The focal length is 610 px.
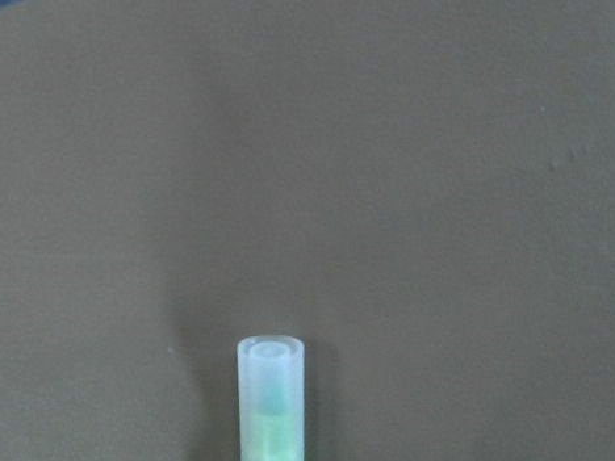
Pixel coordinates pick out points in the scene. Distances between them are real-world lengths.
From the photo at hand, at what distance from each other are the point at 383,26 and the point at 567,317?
87 millimetres

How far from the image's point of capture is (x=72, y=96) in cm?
13.8

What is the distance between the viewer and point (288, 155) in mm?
146

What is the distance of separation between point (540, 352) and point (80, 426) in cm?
12.1

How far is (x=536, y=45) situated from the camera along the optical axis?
0.146m

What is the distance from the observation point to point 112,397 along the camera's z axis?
0.507 feet

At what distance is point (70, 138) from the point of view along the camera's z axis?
140 mm

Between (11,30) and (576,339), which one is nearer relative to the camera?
(11,30)

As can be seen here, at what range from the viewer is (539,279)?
158 mm

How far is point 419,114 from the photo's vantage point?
14.7 centimetres

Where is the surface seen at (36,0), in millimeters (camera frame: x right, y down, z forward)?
(-60, -51, 133)

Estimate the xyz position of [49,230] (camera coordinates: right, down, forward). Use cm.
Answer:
(-6.2, 0.0, 14.4)

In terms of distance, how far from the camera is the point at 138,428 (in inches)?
6.19

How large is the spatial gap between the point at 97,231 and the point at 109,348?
30mm

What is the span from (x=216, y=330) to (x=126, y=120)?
56mm

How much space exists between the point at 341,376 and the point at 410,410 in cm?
2.1

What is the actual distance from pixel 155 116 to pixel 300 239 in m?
0.045

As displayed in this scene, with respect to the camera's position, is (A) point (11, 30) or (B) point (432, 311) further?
(B) point (432, 311)

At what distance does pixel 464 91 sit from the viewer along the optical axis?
5.76 inches

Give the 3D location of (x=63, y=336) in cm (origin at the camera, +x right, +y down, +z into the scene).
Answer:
(-6.1, 2.7, 15.0)
